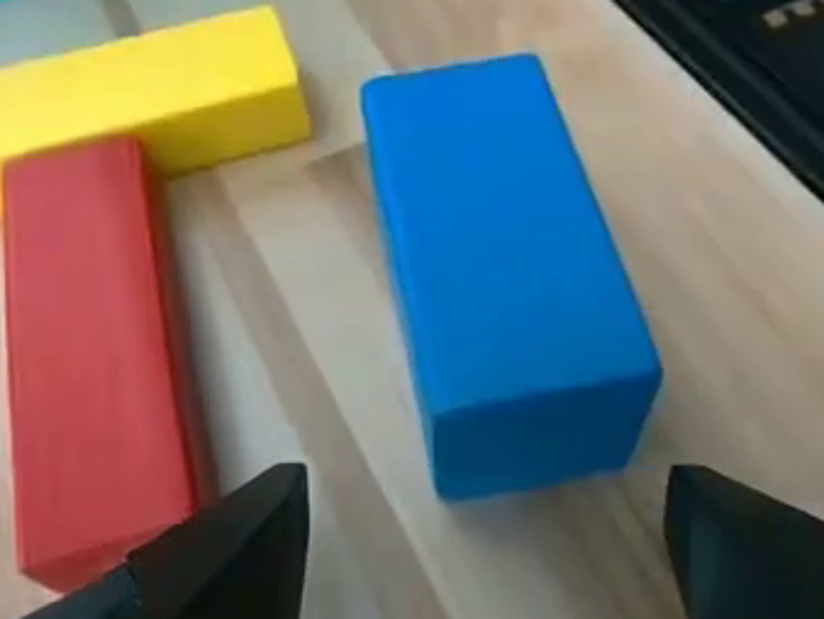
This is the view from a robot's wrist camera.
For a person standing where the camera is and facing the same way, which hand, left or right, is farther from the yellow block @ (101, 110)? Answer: right
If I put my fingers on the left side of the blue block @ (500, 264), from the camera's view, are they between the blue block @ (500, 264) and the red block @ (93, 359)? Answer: yes
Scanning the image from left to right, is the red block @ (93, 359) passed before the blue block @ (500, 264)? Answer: yes
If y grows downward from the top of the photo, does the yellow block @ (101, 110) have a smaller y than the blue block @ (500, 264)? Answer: yes
